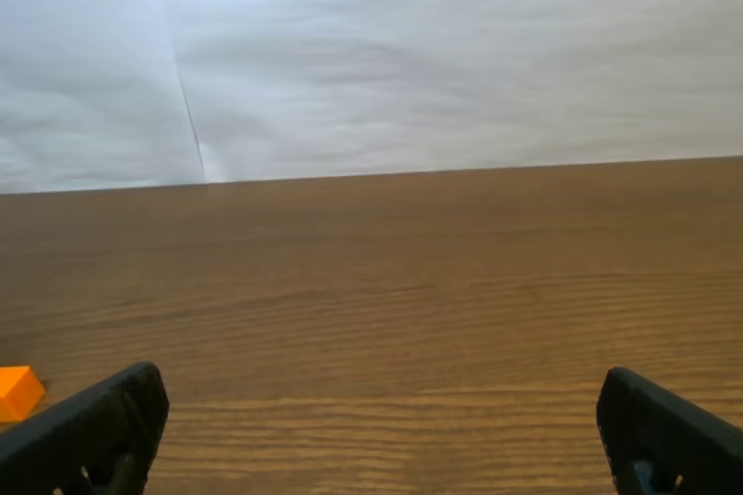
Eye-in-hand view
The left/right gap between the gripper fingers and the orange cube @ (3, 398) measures 25 cm to the left.
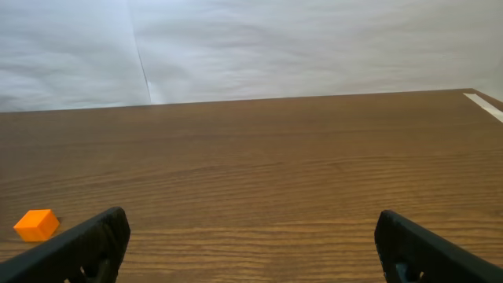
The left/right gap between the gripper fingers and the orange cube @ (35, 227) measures 25 cm to the left.
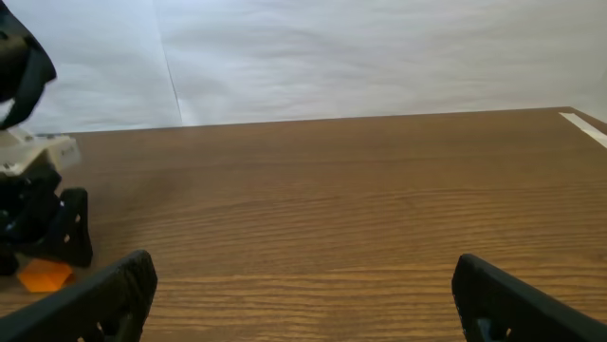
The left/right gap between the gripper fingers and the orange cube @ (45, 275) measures 25 cm to the left.
